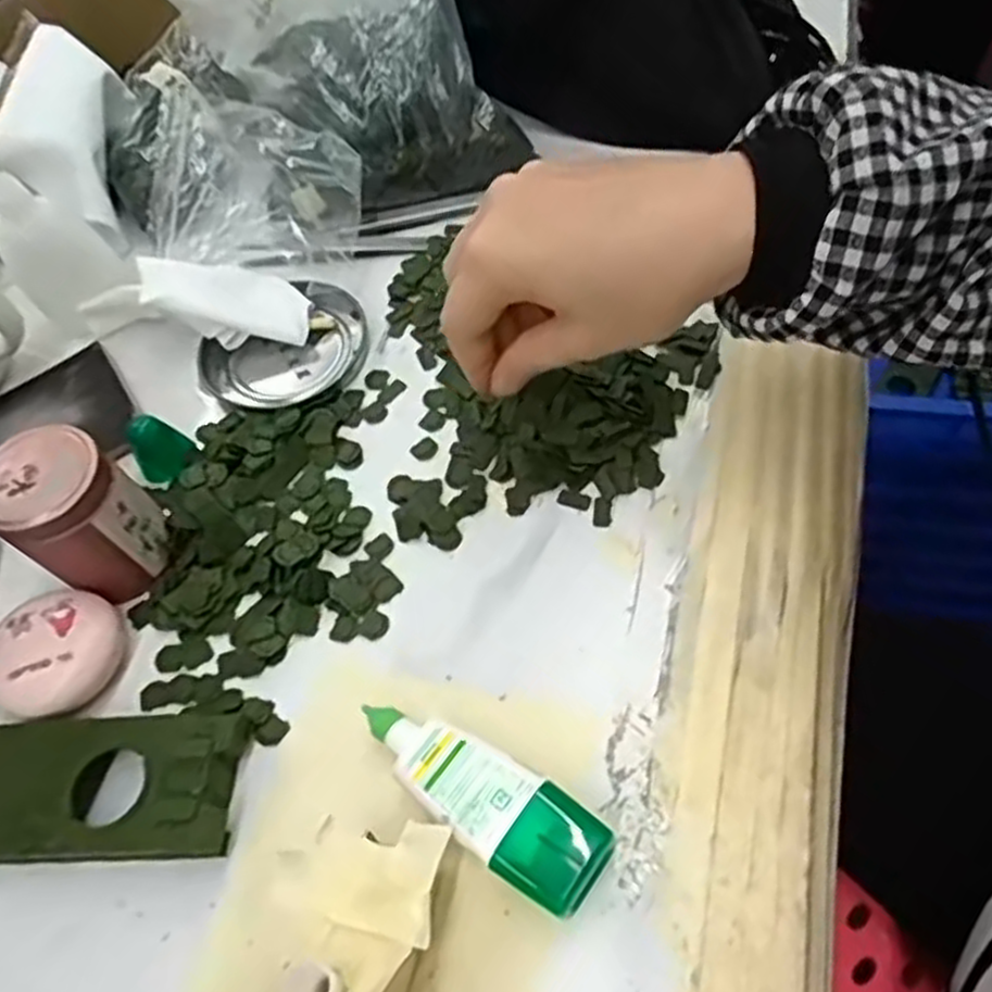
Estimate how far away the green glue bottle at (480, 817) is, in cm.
28.0
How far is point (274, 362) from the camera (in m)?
0.398
